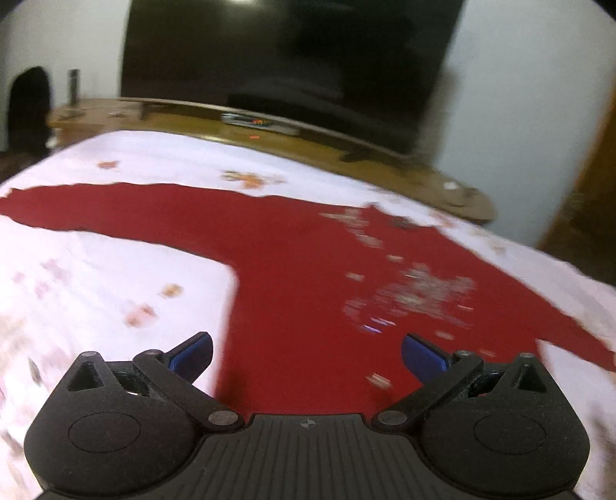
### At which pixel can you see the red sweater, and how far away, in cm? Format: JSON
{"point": [308, 277], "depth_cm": 29.1}

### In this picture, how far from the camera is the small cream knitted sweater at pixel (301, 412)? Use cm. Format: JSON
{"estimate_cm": null}

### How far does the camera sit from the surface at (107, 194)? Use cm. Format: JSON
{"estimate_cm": 30.6}

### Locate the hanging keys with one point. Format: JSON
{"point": null}

